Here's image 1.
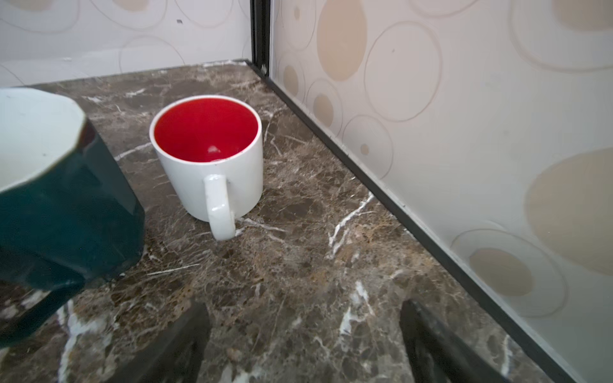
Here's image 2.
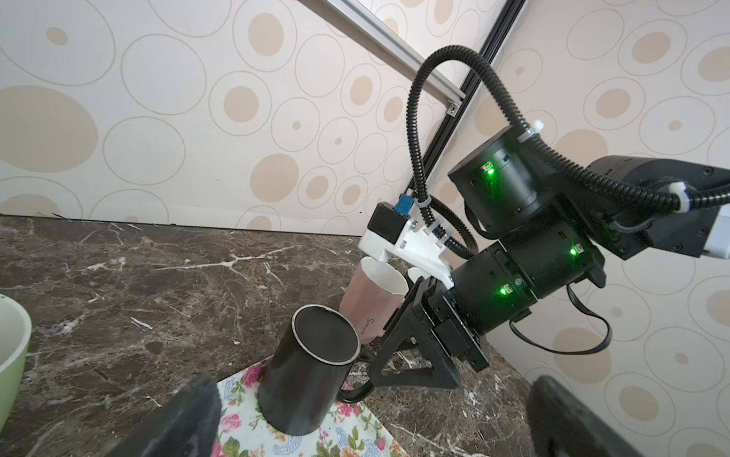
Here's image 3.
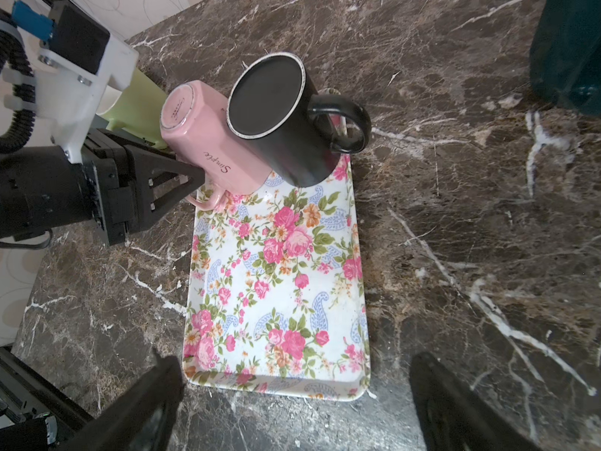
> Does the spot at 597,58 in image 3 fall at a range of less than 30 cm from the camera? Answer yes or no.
yes
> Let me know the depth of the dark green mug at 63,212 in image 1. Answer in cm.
around 10.2 cm
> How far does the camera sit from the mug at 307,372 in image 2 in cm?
around 31.1 cm
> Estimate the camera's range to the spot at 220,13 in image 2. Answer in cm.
around 44.6 cm
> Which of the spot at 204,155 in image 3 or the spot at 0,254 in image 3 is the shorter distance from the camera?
the spot at 204,155 in image 3
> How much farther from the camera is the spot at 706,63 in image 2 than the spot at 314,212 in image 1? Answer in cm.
30.8 cm
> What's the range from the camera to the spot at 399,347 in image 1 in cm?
around 17.1 cm
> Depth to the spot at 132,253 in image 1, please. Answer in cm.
around 16.5 cm
